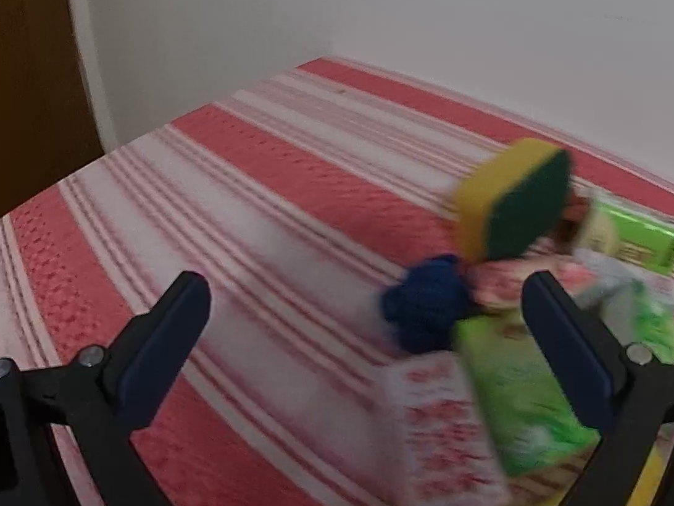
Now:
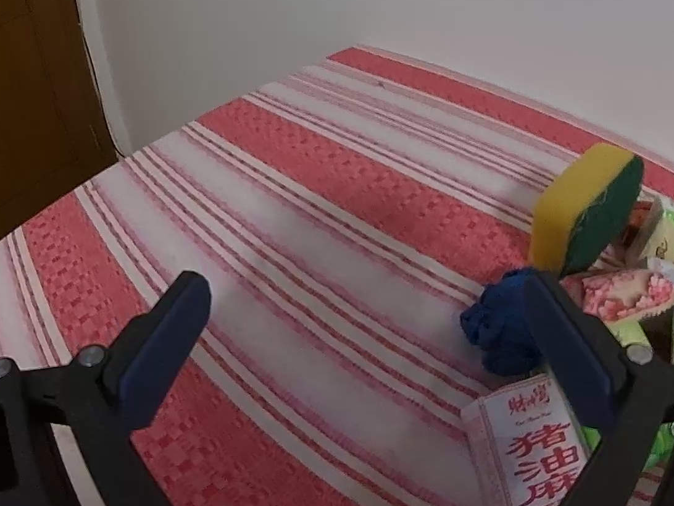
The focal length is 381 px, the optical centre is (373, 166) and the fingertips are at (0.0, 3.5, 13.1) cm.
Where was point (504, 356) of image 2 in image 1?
[412, 331]
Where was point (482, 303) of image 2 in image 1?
[404, 286]
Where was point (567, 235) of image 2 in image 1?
[488, 223]
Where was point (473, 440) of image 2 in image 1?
[378, 409]
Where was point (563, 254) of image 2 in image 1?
[486, 242]
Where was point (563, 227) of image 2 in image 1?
[484, 216]
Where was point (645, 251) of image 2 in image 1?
[579, 242]
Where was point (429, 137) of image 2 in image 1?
[380, 139]
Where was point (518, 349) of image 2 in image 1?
[425, 325]
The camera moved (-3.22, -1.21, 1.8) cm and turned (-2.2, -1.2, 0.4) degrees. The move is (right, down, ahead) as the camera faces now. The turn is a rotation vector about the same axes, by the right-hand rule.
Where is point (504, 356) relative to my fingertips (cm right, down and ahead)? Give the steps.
Match in image 1: (412, 331)
Lens distortion: too large to triangulate
Depth ≈ 14.2 cm
Right of the camera ≈ 5.6 cm
Down from the camera ≈ 8.2 cm
Offset = (right, down, depth) - fingertips = (5.6, 8.2, 14.2) - (0.0, 3.5, 13.1) = (5.6, 4.7, 1.1) cm
Between the fingers? no
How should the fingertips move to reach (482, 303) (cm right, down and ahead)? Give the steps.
Match in image 1: (404, 286)
Lens distortion: too large to triangulate
Depth ≈ 16.4 cm
Right of the camera ≈ 5.1 cm
Down from the camera ≈ 6.4 cm
Offset = (right, down, depth) - fingertips = (5.1, 6.4, 16.4) - (0.0, 3.5, 13.1) = (5.1, 2.9, 3.3) cm
Between the fingers? no
